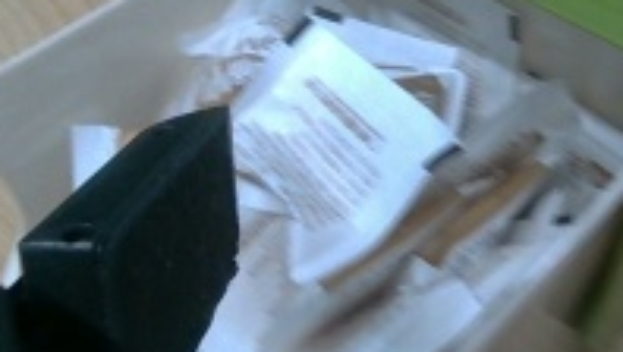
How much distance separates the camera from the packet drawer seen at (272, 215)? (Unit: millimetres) 172 mm.
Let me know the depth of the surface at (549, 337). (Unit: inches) 6 in.
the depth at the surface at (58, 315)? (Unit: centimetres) 7 cm.
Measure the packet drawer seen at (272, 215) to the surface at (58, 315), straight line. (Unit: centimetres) 10 cm.
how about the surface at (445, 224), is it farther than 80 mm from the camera Yes.
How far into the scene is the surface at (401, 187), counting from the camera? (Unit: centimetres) 15 cm.
